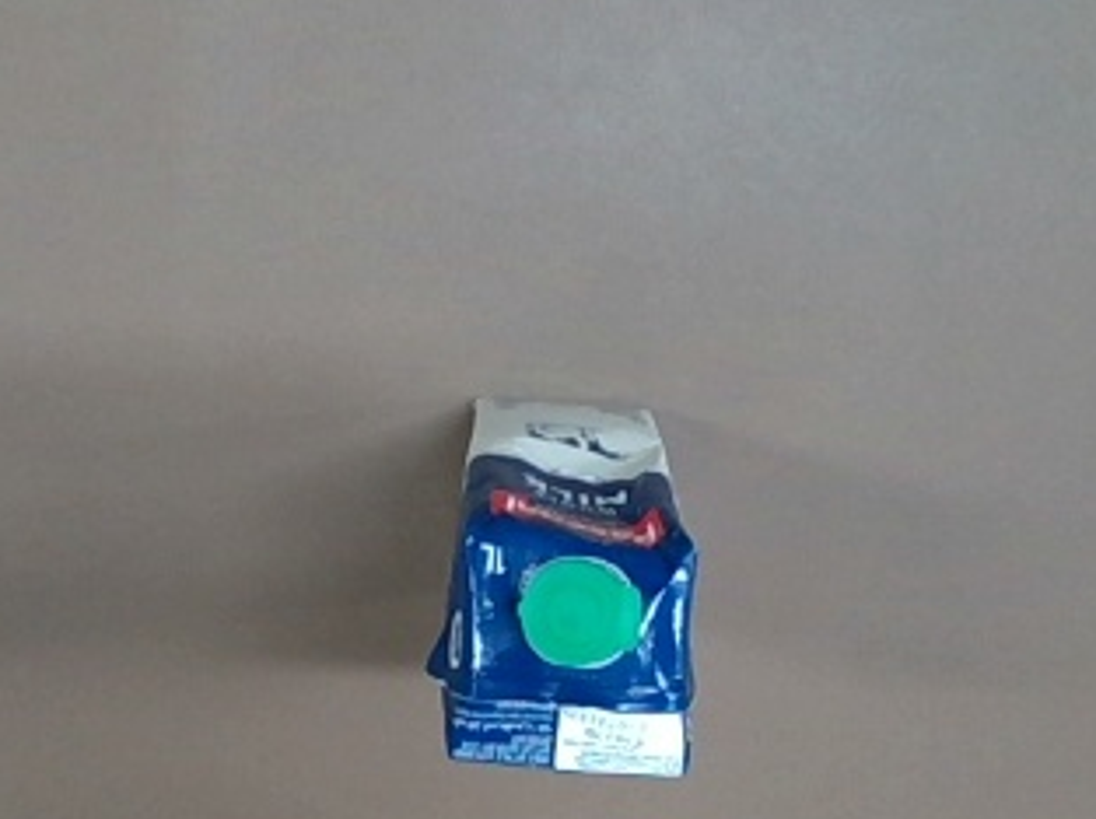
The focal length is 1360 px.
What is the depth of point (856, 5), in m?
0.541
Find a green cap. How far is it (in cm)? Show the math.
Position in the image: (583, 614)
Edge pixels: (519, 612), (642, 612)
Size in the image = 642 − 519 = 123 px
Physical size ≈ 3.5 cm
Depth = focal length × physical size ÷ size in the image = 1360 × 3.5 ÷ 123 = 38.7 cm
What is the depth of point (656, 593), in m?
0.389
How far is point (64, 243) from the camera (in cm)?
57.1
